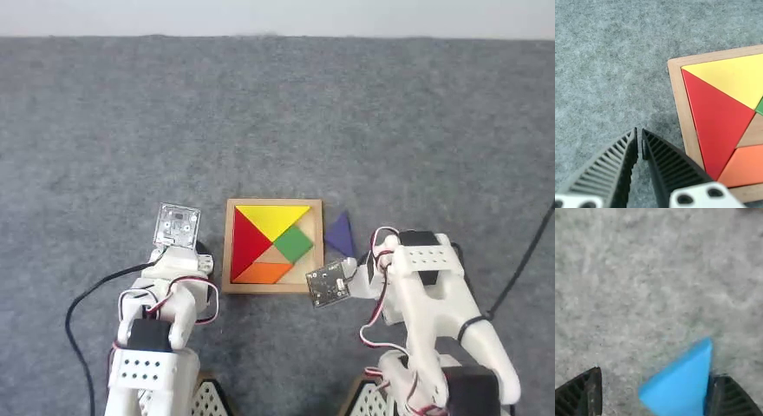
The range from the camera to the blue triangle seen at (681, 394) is 0.12 m.
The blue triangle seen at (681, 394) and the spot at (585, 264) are 0.06 m apart.
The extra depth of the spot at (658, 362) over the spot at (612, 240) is 0.02 m.
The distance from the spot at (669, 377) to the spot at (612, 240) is 0.05 m.
